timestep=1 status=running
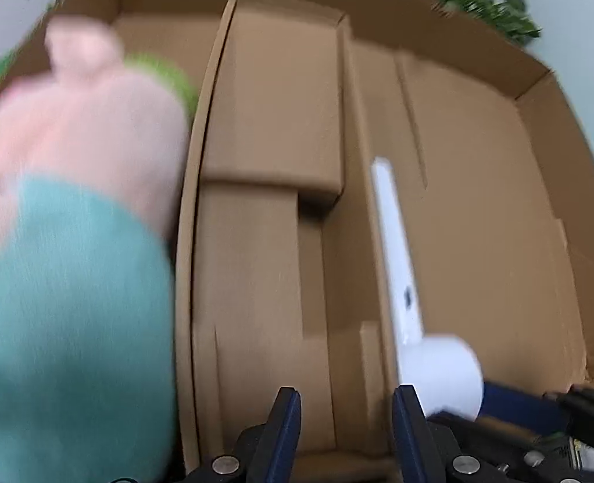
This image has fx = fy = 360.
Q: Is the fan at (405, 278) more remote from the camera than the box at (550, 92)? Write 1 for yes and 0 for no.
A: 0
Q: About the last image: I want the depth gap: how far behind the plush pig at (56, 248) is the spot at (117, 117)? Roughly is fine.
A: It's 3 centimetres deeper.
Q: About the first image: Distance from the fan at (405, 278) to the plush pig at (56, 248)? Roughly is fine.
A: I'd say 14 centimetres.
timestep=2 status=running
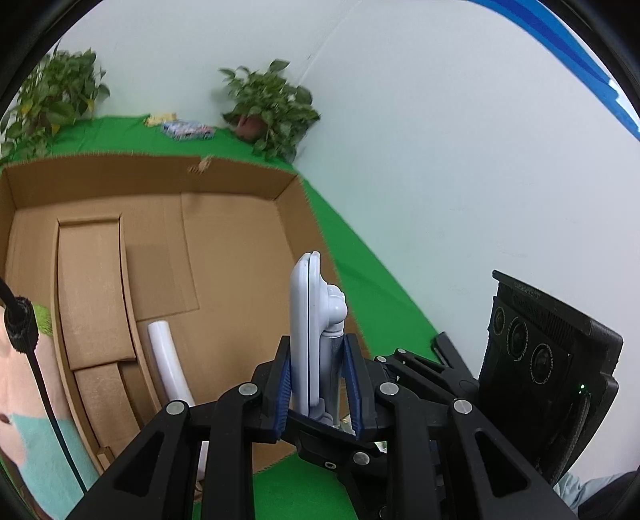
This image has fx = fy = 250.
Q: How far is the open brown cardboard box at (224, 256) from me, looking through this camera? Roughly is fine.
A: It's roughly 31 centimetres from the lens.
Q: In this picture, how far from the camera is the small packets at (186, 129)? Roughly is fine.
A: I'd say 65 centimetres.
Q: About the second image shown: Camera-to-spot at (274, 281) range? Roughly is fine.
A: That's 35 centimetres.
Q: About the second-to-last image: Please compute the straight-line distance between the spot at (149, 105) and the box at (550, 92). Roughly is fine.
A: Somewhere around 39 centimetres.
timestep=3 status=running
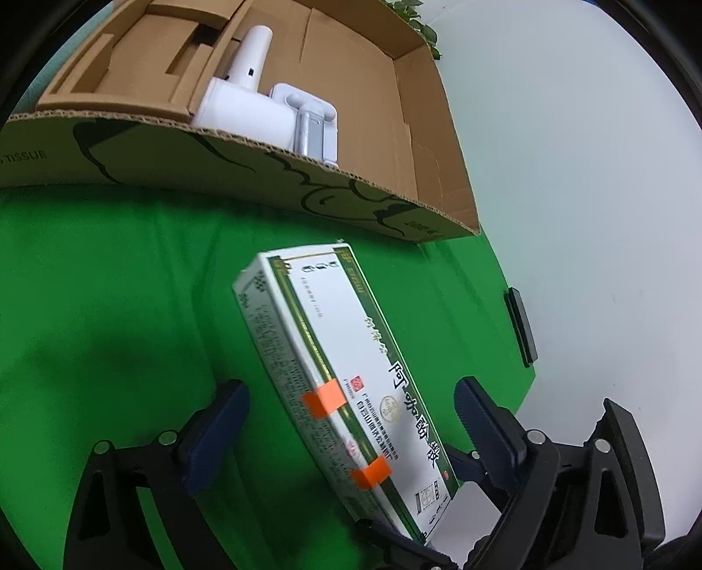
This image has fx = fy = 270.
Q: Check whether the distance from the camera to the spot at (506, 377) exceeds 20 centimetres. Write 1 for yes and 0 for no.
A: 1
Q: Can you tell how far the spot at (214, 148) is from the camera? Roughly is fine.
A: Depth: 9 centimetres.
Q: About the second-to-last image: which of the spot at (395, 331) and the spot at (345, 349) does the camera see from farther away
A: the spot at (395, 331)
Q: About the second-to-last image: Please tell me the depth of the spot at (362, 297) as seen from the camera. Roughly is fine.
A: 55 centimetres, roughly.
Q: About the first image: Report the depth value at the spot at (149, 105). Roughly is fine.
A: It's roughly 12 centimetres from the lens.
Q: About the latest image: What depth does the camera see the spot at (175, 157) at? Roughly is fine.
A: It's 9 centimetres away.
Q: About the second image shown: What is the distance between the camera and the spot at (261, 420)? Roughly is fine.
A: 7 centimetres, roughly.
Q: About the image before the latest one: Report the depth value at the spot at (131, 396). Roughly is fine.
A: I'd estimate 16 centimetres.
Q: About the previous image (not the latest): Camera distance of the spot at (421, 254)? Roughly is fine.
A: Roughly 66 centimetres.
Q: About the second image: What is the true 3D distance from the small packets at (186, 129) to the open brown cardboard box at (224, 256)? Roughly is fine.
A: About 67 centimetres.
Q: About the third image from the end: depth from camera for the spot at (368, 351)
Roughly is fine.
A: The spot at (368, 351) sits about 12 centimetres away.
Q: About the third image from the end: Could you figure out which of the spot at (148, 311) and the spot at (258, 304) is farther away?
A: The spot at (258, 304) is the more distant one.
